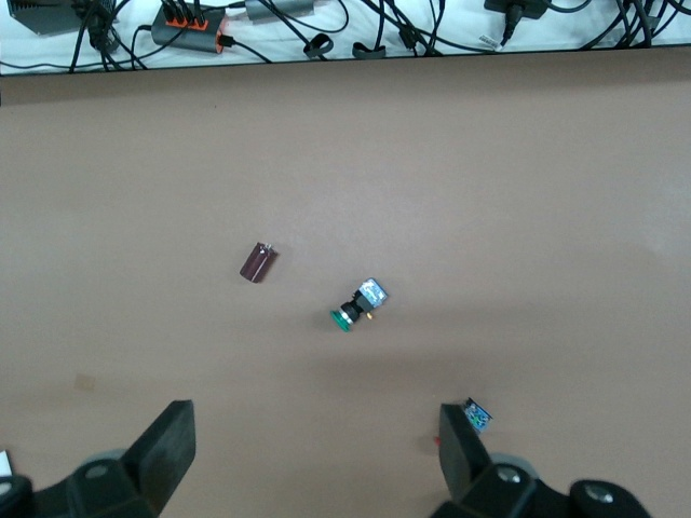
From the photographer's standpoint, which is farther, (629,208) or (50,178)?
(50,178)

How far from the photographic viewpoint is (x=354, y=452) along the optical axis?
59.4cm

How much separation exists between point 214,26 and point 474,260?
1.606 ft

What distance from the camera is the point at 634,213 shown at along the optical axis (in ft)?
1.880

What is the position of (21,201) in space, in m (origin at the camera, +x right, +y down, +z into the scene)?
(-0.487, -0.089, 0.615)

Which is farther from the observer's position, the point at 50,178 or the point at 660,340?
the point at 50,178

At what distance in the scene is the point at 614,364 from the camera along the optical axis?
0.576m

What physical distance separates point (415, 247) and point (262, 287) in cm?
22.3

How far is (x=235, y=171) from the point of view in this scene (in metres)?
0.599

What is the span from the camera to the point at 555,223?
57.8 cm

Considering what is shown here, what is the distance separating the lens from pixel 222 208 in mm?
600

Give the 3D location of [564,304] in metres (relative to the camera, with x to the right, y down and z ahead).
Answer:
(0.301, 0.062, 0.578)

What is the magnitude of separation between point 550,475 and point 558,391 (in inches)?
4.71

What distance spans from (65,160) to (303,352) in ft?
1.483

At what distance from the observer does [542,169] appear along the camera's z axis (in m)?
0.579

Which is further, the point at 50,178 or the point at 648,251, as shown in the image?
the point at 50,178

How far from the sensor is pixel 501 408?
0.584m

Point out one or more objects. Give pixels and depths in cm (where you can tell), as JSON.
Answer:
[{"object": "red-capped button", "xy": [475, 414]}, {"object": "small maroon block", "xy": [257, 262], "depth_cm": 57.5}, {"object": "green-capped button", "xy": [356, 307], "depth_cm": 56.8}]
